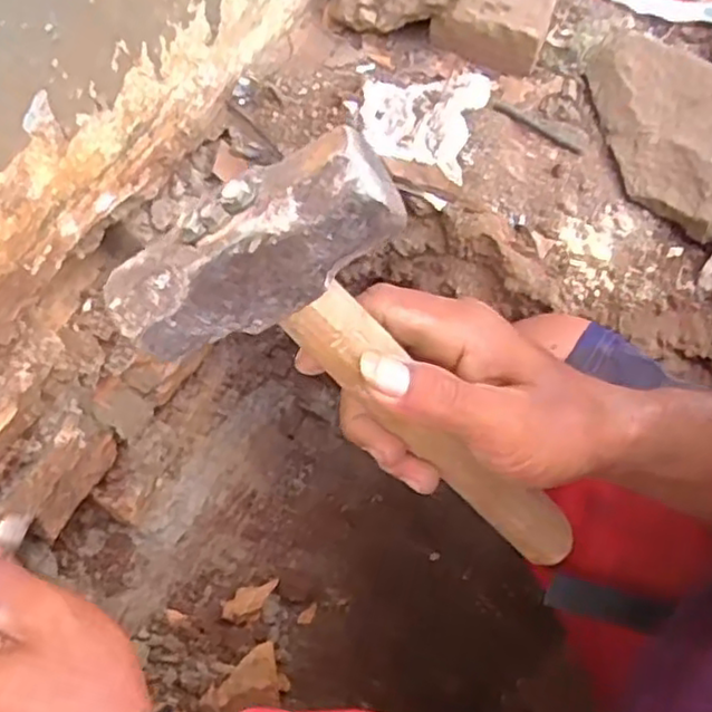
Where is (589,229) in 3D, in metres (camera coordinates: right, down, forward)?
(0.208, -0.113, 0.667)

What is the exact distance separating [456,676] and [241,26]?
699 millimetres

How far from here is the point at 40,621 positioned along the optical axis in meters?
0.328

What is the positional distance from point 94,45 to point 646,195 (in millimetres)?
467

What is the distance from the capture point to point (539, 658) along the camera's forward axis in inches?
33.95

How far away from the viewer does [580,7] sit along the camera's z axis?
0.805 meters

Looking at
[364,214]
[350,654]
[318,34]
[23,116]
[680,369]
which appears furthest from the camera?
[350,654]

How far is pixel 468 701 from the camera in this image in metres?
0.836

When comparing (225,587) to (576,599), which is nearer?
(576,599)

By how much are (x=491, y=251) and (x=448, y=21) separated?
24.2 cm

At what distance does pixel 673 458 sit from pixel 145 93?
453 millimetres

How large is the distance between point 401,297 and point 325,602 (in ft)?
2.114

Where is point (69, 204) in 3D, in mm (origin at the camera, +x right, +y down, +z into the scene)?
(-200, -106, 547)

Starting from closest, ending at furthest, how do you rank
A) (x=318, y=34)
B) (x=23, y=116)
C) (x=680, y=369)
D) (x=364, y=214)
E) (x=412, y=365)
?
1. (x=364, y=214)
2. (x=412, y=365)
3. (x=23, y=116)
4. (x=680, y=369)
5. (x=318, y=34)

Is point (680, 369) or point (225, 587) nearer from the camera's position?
point (680, 369)

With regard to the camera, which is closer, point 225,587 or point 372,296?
point 372,296

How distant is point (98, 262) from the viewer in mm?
680

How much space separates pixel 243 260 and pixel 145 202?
42.6 cm

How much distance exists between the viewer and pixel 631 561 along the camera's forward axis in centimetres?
51.1

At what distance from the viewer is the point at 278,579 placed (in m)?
0.866

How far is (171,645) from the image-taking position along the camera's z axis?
822 mm

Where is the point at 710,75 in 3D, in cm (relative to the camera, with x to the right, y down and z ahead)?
(33.7, -26.7, 70.3)

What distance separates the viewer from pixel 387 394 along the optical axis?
287 millimetres
